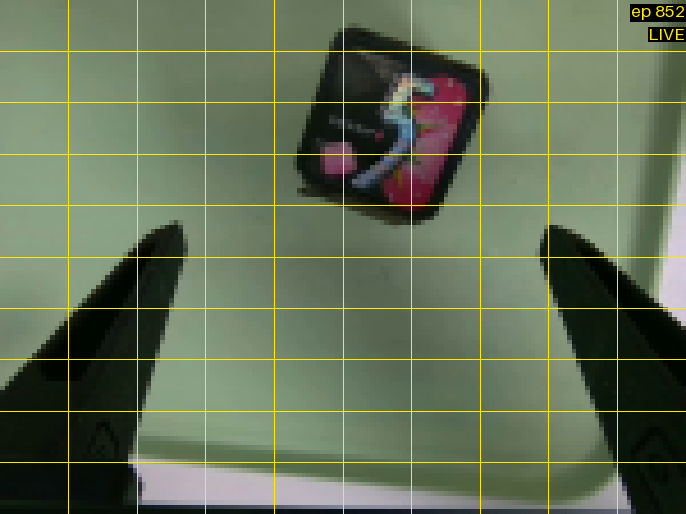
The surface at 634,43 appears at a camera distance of 0.17 m.
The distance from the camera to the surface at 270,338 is 0.24 m.
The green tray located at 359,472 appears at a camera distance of 0.25 m.
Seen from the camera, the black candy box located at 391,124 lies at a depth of 0.12 m.
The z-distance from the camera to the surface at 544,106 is 0.18 m.
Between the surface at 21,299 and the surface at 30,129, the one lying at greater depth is the surface at 21,299.
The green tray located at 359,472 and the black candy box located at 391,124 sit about 0.20 m from each other.
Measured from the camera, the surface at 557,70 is 0.18 m away.
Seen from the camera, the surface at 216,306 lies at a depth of 0.24 m.
